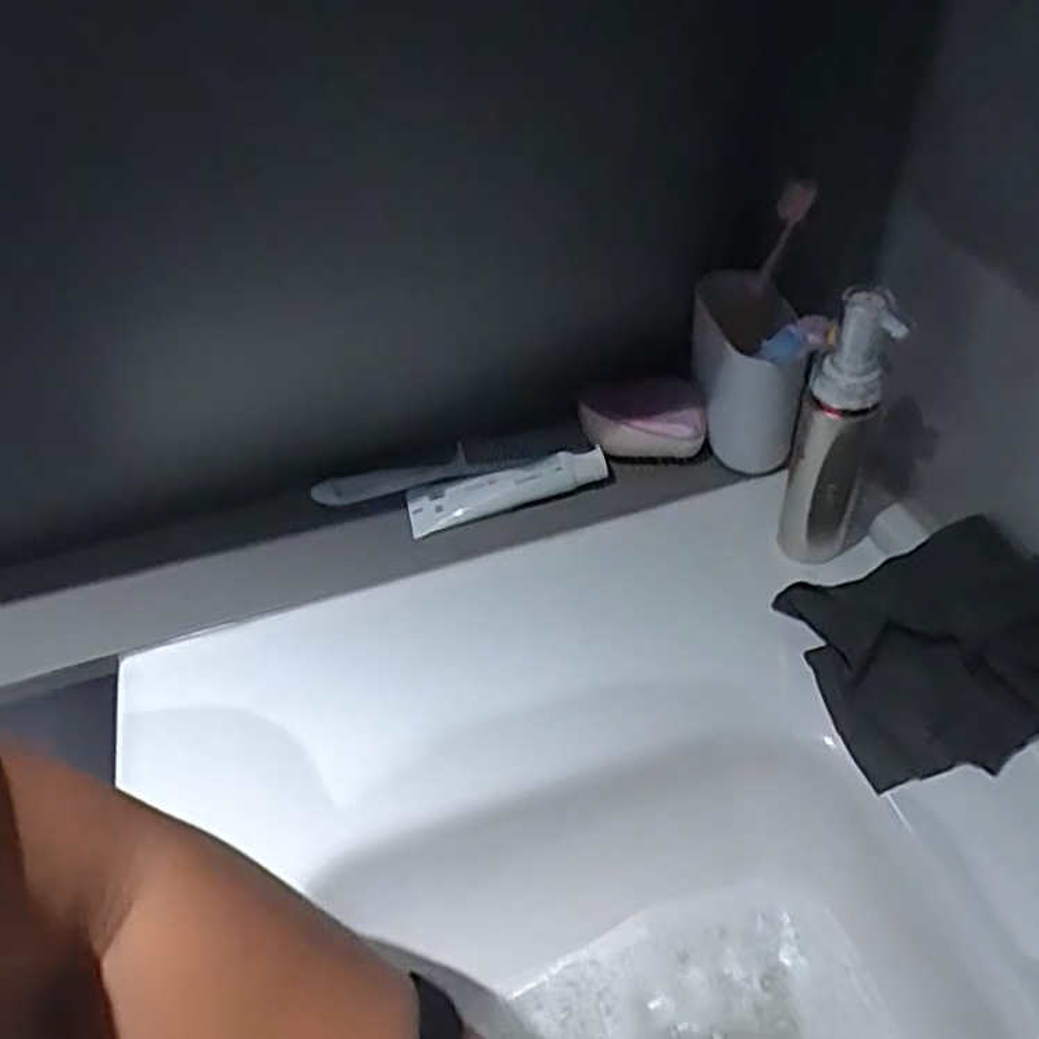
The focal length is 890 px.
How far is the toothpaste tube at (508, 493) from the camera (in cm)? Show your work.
Endpoints: (409, 517), (605, 456)
True size ~ 14.4 cm
Size in pixels = sqrt((605 - 409)**2 + (517 - 456)**2) = 205 px
Depth = focal length * true size / size in pixels = 890 * 14.4 / 205 = 62.5 cm
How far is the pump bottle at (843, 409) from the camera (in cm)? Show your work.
Endpoints: (880, 287), (801, 563)
True size ~ 16.6 cm
Size in pixels = sqrt((880 - 801)**2 + (563 - 287)**2) = 287 px
Depth = focal length * true size / size in pixels = 890 * 16.6 / 287 = 51.5 cm
